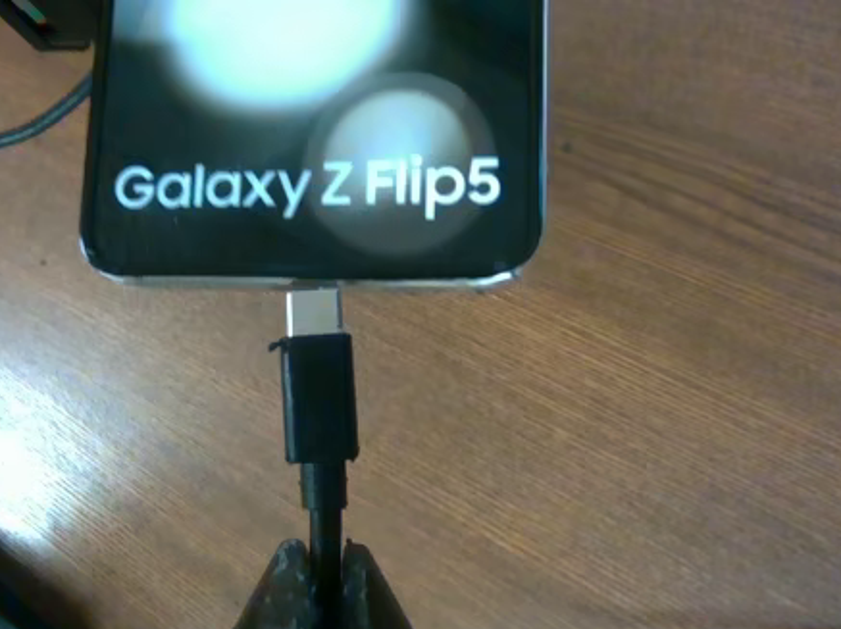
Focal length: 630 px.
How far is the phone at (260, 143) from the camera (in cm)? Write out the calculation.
Physical size ≈ 6.1 cm
Edges: (89, 143), (543, 143)
Apparent size = 543 − 89 = 454 px
Distance from the camera = focal length × physical size ÷ apparent size = 630 × 6.1 ÷ 454 = 8.5 cm
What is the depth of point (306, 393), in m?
0.089
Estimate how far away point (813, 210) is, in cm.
28.2
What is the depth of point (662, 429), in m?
0.277
